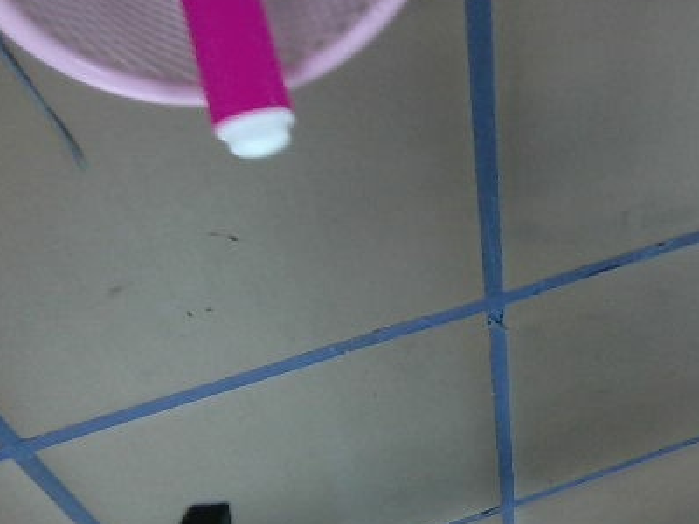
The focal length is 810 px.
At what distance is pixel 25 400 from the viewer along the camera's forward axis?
1.236ft

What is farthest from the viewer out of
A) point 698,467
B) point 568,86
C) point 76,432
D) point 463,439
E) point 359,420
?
point 698,467

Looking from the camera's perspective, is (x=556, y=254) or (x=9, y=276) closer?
(x=9, y=276)

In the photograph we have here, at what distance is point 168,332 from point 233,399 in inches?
2.50

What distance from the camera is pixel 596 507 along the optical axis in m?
0.626

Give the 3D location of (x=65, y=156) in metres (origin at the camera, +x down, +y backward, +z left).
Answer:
(-0.037, -0.290, 0.098)

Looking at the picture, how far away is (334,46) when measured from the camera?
16.9cm

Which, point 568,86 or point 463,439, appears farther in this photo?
point 463,439

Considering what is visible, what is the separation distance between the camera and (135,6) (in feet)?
0.602

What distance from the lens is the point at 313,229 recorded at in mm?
343

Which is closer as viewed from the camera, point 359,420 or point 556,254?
point 556,254

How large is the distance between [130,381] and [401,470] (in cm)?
19.5

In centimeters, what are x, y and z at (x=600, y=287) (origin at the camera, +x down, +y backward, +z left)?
(1.3, -42.1, -13.2)

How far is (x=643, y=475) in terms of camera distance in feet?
1.996

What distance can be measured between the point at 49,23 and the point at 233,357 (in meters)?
0.250

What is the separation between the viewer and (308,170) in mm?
319

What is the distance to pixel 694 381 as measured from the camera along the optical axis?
522 mm

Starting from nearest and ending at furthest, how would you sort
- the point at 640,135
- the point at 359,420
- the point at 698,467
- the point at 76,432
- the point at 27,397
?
the point at 640,135, the point at 27,397, the point at 76,432, the point at 359,420, the point at 698,467

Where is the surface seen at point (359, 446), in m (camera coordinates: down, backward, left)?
(0.106, -0.475, -0.006)

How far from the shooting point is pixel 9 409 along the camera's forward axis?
37.8 centimetres

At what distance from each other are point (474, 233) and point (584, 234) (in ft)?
0.199

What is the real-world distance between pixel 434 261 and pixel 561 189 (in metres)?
0.067

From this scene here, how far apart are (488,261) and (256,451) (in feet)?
0.558
